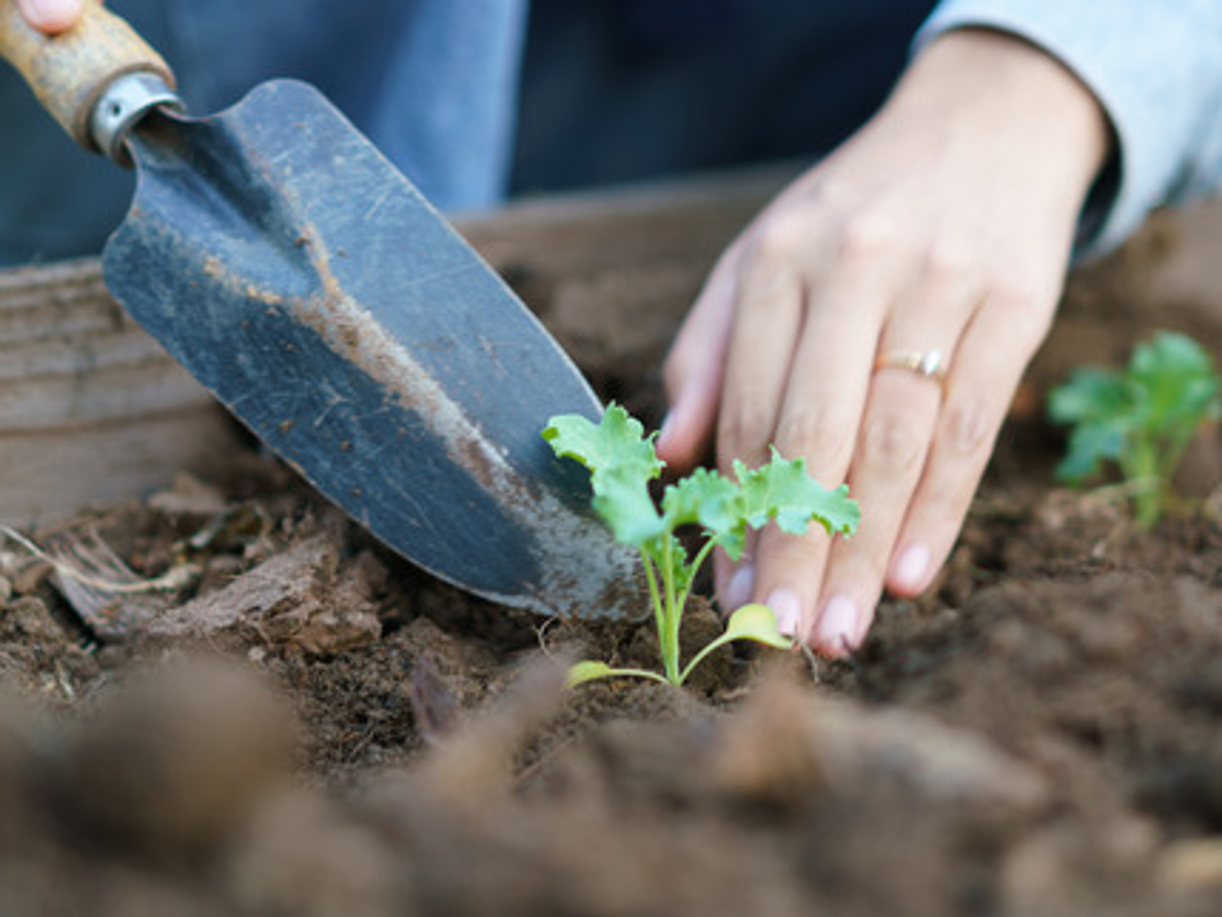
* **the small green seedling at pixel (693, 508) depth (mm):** 404
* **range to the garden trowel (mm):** 460
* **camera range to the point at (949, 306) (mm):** 476
